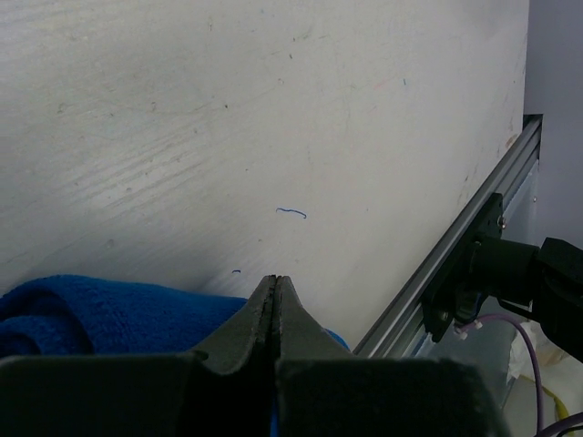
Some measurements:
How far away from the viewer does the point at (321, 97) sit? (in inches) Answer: 7.6 inches
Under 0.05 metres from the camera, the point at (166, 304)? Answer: No
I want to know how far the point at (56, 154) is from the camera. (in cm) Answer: 11.1 centimetres
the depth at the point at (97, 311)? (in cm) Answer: 10.4 centimetres
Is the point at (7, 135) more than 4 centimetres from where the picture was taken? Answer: Yes
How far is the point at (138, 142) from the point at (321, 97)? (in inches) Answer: 4.1 inches
